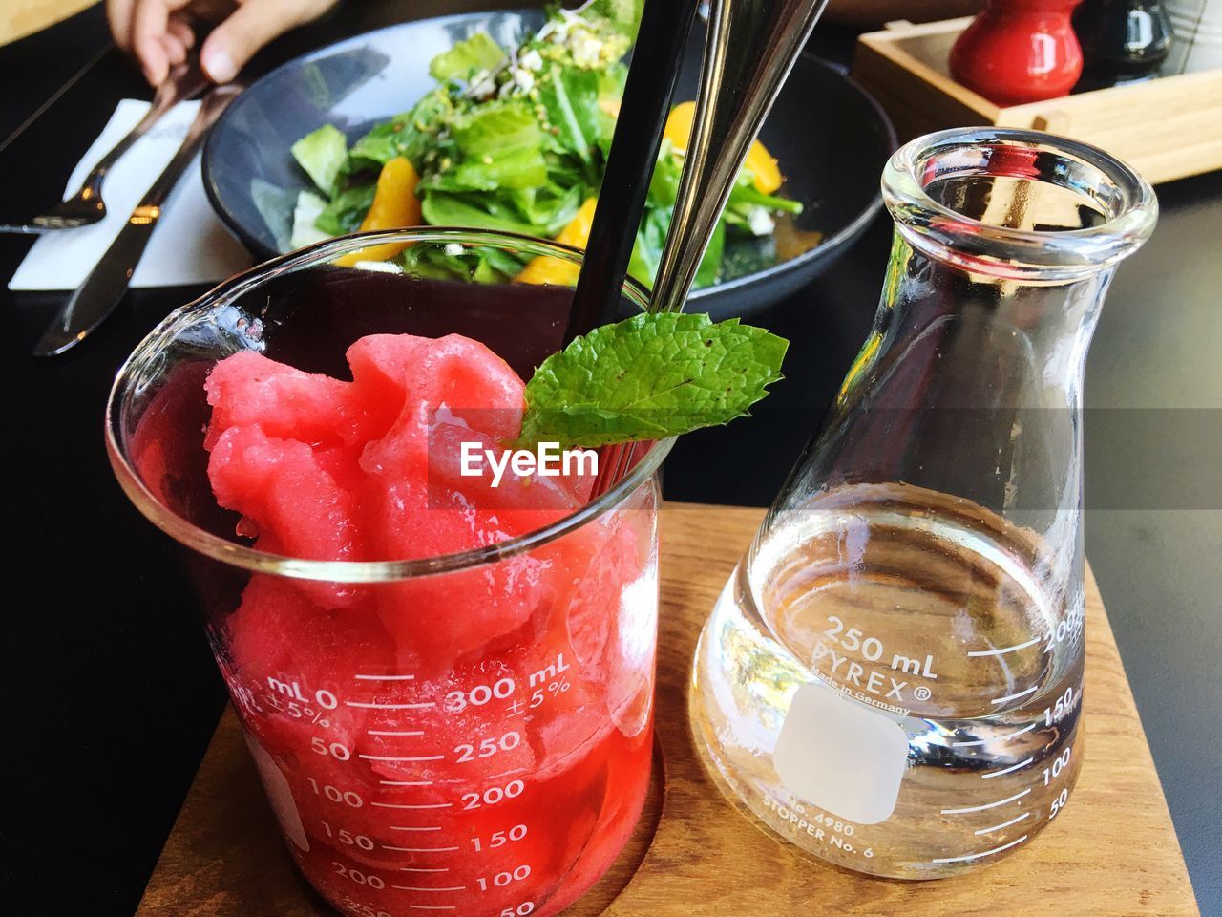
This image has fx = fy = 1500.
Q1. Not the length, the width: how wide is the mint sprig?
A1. 2.1 cm

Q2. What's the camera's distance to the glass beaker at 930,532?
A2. 29.9 cm

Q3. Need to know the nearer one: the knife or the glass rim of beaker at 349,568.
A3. The glass rim of beaker

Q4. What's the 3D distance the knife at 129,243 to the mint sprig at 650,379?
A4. 27.3 cm

